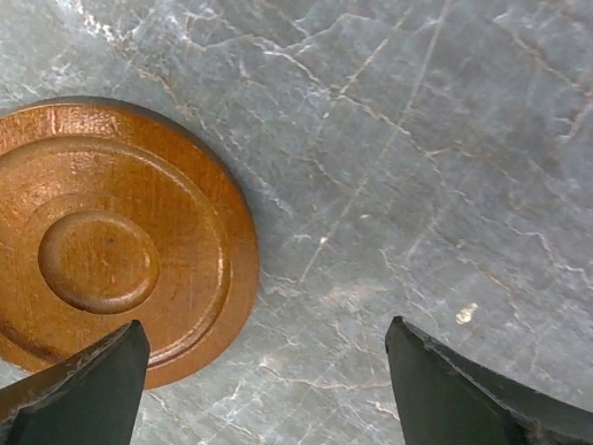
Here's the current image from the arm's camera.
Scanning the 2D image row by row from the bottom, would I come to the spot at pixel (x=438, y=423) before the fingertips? Yes.
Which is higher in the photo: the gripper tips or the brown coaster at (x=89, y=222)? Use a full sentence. In the photo, the brown coaster at (x=89, y=222) appears higher than the gripper tips.
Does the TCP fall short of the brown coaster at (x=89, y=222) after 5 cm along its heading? no
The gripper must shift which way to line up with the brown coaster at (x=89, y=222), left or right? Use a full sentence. In the photo, the brown coaster at (x=89, y=222) is found to the left of the gripper.
